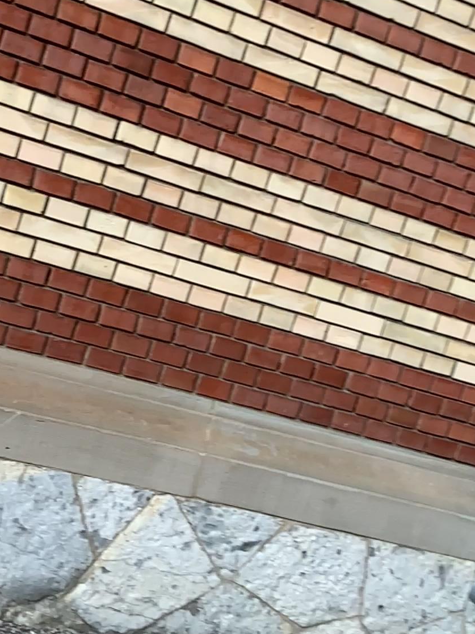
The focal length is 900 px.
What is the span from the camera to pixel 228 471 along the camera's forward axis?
3004 millimetres

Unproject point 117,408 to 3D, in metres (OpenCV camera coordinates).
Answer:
(-0.38, 0.29, 2.91)

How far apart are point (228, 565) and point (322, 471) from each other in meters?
0.44

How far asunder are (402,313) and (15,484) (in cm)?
138

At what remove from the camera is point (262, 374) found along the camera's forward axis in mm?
3040

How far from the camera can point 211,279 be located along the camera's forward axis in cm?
292

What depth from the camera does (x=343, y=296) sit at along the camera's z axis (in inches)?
119

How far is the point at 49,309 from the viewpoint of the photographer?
2840mm

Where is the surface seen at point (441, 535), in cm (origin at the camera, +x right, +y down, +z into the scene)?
(72, 77, 323)

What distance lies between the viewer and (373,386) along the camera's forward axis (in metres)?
3.15

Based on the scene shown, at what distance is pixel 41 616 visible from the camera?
9.67 ft

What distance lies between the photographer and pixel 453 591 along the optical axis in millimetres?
3293

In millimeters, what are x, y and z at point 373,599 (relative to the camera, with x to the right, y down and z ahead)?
(480, 994, 3231)

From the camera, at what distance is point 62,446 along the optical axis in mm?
2853
